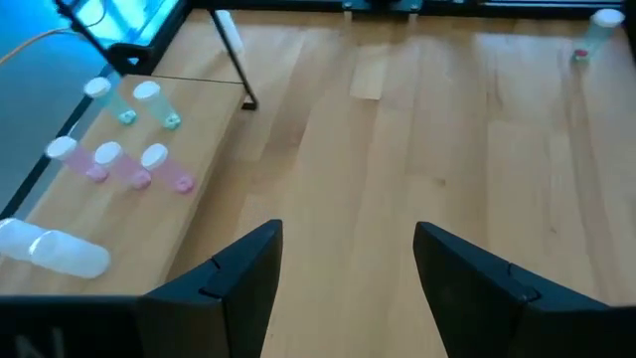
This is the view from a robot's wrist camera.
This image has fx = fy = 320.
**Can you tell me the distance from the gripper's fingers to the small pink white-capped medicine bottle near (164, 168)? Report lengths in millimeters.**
270 mm

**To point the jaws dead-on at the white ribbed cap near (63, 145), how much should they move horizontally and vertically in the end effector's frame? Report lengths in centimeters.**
Left: 28.4 cm / down: 2.4 cm

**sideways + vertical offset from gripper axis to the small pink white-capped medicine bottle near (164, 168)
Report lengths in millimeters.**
Left: 167 mm / down: 41 mm

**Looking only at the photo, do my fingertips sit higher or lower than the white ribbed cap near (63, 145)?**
Lower

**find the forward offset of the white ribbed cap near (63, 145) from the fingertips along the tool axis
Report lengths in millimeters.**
232 mm

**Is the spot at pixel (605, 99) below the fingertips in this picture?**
No

